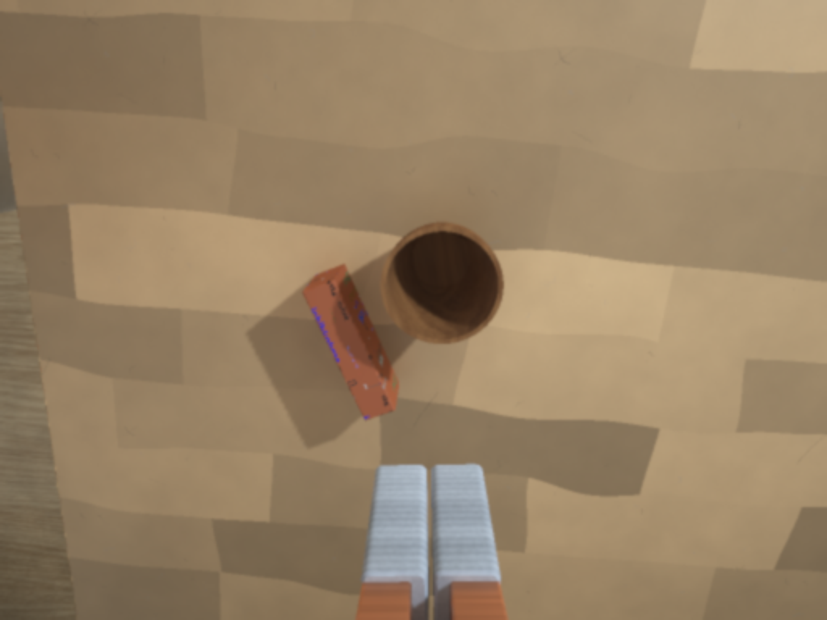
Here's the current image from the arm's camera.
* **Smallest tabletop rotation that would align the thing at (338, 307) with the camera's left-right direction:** 68 degrees
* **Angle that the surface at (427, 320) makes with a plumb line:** 8 degrees
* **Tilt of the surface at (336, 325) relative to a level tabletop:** 0 degrees
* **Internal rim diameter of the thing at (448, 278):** 2 inches
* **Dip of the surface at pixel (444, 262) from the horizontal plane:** 0 degrees
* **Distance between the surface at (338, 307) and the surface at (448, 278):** 3 inches
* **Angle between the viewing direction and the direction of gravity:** 19 degrees
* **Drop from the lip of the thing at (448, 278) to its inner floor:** 2 inches
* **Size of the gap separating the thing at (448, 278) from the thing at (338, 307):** 1 inch
